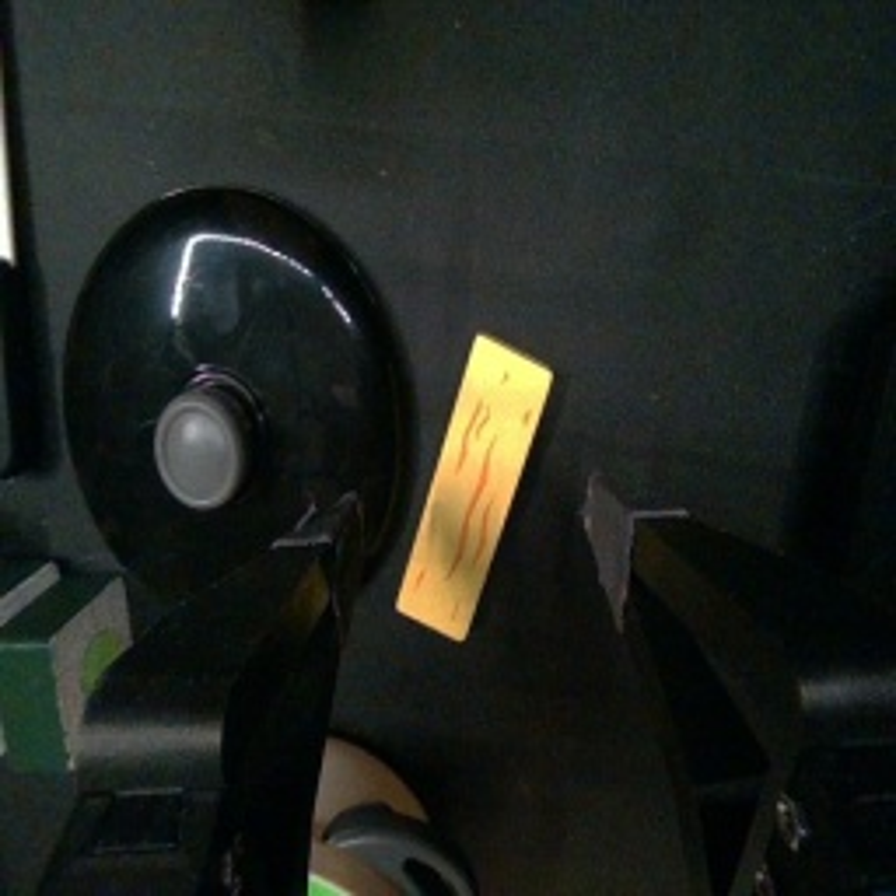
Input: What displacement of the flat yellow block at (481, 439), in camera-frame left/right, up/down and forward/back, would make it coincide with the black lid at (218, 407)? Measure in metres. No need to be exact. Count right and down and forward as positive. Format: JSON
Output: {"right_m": -0.08, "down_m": -0.01, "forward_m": -0.02}
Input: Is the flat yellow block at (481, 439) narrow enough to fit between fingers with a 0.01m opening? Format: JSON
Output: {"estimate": false}
